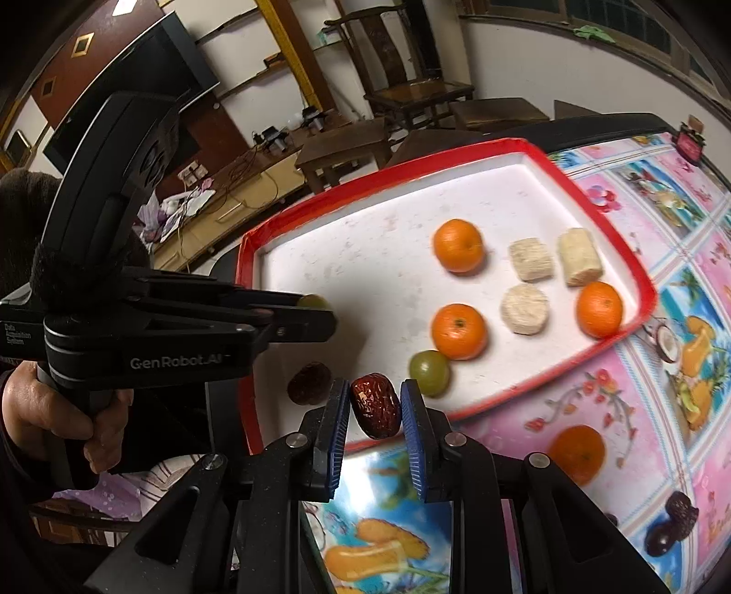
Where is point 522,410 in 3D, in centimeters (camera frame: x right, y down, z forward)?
(9.2, 5.9, 14.8)

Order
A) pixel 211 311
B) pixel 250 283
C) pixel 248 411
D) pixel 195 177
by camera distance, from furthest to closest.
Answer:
pixel 195 177
pixel 250 283
pixel 248 411
pixel 211 311

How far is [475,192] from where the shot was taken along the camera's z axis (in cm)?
23.0

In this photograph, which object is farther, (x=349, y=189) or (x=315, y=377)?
(x=349, y=189)

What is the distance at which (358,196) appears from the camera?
0.244m

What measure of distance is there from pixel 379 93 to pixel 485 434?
5.170ft

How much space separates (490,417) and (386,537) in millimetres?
99

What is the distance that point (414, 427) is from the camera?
8.8cm

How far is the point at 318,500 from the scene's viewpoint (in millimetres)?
68

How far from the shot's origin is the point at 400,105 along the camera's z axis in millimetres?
1003

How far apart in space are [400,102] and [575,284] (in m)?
1.281

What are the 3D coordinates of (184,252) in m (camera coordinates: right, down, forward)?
(-1.221, -0.400, 1.493)

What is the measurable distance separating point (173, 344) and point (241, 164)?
1.883 meters

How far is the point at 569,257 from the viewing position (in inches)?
6.19

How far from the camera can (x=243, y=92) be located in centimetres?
123.1

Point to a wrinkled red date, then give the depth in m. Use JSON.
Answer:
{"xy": [375, 404], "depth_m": 0.112}

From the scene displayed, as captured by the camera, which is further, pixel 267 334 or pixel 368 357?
pixel 368 357

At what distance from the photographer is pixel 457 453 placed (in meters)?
0.073
